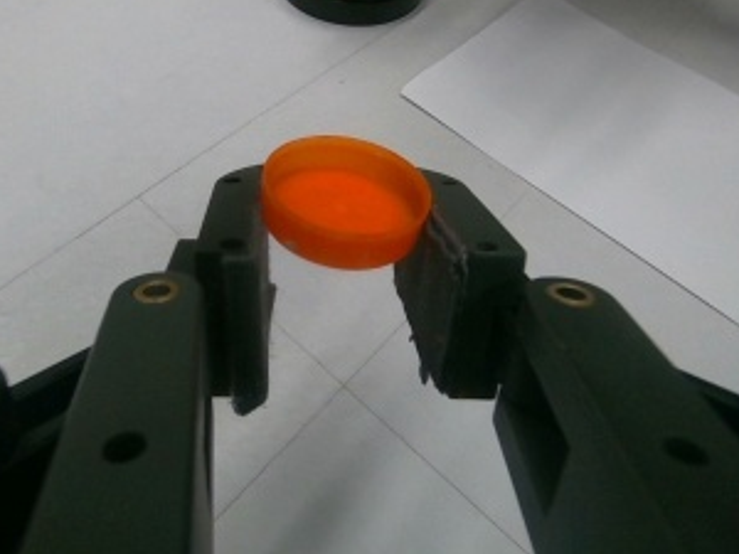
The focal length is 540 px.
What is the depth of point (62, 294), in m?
0.155
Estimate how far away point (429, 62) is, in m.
0.220
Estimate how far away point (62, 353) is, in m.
0.145
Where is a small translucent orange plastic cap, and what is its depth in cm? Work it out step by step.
Location: (346, 198)
Opposite edges: (262, 203), (432, 203)
Size in the image = 432 - 262 = 170 px
Actual size: about 3.2 cm
Depth = focal length * actual size / size in the image = 540 * 3.2 / 170 = 10.2 cm
